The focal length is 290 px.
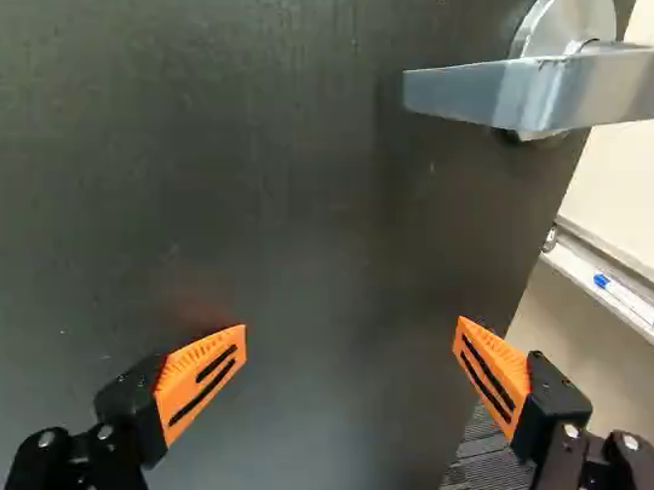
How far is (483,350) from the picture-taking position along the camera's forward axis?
141mm

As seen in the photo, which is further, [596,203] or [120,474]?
[596,203]

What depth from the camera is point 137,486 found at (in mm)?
84

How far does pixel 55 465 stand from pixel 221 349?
0.074 m

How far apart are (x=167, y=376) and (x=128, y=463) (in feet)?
0.121

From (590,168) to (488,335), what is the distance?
2.032ft

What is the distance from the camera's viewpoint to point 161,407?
11.5 centimetres

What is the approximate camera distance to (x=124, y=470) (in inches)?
3.48

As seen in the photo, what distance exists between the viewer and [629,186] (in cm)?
48.0

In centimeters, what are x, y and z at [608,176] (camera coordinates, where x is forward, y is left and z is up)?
(51.3, -52.4, 12.9)

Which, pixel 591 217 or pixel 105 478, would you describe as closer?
pixel 105 478

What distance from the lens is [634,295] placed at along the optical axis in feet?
1.479

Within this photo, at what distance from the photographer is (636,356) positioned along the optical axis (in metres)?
0.561

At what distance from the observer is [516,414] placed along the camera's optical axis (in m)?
0.113

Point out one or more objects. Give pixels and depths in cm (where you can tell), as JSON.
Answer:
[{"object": "marker", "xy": [629, 300], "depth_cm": 44.6}, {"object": "lever handle", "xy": [560, 90]}]

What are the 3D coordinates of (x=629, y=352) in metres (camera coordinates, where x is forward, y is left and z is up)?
(0.576, -0.658, -0.234)

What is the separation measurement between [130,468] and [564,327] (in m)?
0.964
